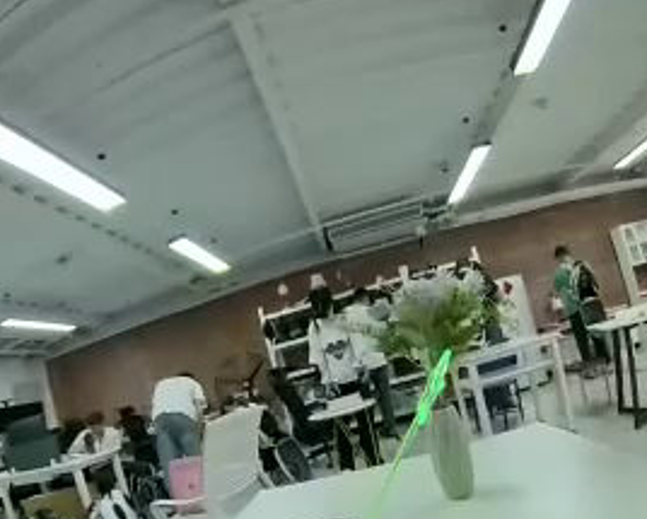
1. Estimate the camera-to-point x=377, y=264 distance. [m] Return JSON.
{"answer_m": 6.04}
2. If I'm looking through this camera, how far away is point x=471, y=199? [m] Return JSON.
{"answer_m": 6.19}
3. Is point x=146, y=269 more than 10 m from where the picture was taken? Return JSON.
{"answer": false}
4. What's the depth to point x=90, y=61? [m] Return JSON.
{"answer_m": 2.21}
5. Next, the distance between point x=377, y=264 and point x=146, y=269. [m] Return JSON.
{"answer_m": 3.69}
